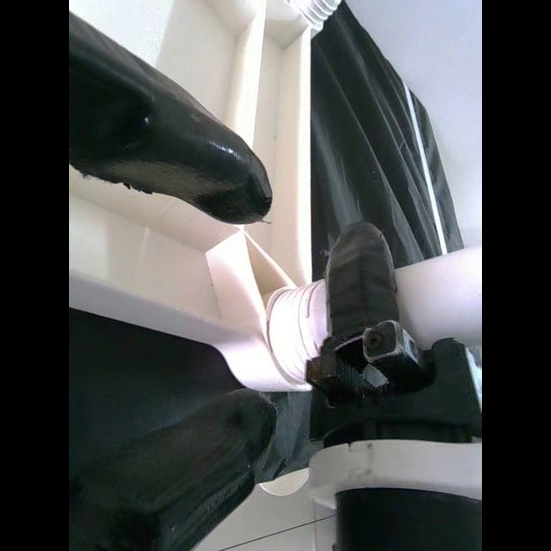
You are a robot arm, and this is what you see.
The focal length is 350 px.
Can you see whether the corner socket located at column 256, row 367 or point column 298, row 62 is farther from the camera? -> point column 298, row 62
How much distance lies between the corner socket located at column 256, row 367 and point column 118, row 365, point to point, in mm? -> 66 mm
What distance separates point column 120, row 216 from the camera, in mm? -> 173 mm
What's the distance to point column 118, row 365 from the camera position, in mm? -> 149 mm
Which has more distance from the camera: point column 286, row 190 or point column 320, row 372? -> point column 286, row 190
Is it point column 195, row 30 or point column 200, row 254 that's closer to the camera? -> point column 200, row 254
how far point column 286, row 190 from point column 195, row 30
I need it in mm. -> 134 mm
